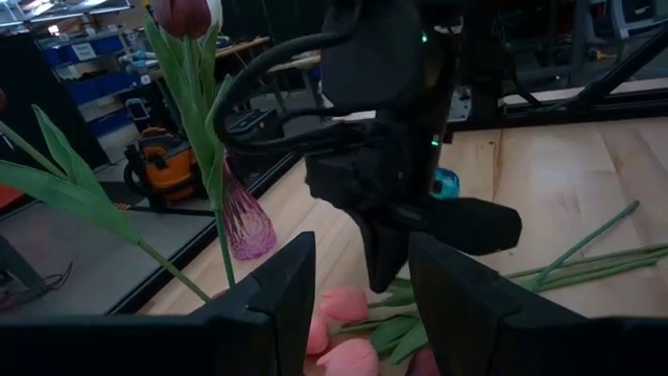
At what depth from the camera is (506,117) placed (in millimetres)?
602

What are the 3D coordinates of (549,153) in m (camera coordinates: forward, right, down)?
(0.499, 0.317, -0.057)

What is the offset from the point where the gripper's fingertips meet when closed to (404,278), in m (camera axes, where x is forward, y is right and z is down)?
(0.248, 0.062, 0.073)

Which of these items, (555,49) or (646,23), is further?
(555,49)

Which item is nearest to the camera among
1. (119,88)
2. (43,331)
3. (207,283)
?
(43,331)

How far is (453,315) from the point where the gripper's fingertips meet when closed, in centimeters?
3.9

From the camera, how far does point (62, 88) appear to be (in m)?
3.767

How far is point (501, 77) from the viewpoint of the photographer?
589mm

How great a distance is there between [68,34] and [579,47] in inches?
209.90

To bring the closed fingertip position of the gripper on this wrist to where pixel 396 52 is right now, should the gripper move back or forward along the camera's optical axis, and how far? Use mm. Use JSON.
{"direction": "forward", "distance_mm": 65}

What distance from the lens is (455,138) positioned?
625 millimetres

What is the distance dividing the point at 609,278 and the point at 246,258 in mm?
401

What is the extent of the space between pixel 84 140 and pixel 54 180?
15.479 ft

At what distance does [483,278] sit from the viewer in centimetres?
7.2

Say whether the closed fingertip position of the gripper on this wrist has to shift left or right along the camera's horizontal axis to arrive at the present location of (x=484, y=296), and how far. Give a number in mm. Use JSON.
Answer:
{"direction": "right", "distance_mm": 18}

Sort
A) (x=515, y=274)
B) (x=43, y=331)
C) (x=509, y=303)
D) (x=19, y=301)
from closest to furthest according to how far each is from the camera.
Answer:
(x=43, y=331) → (x=509, y=303) → (x=515, y=274) → (x=19, y=301)

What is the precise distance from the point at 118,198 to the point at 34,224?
916mm

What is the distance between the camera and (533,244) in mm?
353

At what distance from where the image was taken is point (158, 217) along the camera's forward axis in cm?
271.9

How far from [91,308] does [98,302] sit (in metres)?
0.044

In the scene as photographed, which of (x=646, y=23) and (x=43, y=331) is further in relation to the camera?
(x=646, y=23)

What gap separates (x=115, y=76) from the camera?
4.153m

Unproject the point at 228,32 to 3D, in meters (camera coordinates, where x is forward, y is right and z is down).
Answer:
(4.343, -1.397, -2.043)

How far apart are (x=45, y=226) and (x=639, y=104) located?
167.25 inches

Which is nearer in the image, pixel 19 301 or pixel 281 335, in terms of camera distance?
pixel 281 335

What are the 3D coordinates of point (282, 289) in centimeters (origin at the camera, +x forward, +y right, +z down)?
(6.7, -1.1, 2.0)

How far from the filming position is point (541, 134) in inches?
21.90
